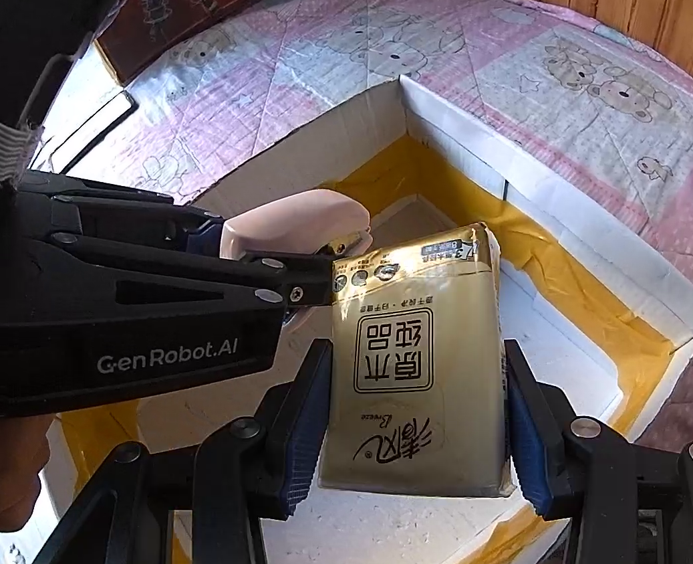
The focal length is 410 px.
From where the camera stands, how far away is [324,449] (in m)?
0.107

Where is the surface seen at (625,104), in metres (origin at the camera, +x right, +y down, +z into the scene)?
(0.282, -0.180, 0.323)

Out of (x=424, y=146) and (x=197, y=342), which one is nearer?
(x=197, y=342)

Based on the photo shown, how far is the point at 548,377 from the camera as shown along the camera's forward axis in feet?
0.773

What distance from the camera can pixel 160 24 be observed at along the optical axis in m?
0.549

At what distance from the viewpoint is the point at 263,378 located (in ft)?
0.935

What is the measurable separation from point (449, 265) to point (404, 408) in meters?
0.040

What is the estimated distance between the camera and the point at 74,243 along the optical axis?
0.083 metres

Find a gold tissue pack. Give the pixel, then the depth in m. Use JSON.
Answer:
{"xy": [418, 365], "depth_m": 0.102}

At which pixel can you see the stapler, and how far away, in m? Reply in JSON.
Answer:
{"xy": [301, 225], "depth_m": 0.144}

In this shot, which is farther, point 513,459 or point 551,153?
point 551,153

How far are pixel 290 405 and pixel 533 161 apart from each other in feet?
0.496

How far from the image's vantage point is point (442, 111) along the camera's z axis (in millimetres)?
209

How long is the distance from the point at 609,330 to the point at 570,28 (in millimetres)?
434

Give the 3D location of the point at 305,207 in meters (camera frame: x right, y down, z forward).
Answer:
(-0.015, -0.027, 0.149)

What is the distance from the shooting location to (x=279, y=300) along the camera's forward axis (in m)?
0.096

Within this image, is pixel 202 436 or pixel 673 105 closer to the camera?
pixel 202 436

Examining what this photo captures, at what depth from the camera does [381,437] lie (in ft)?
0.327

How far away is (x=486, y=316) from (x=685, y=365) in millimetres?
96
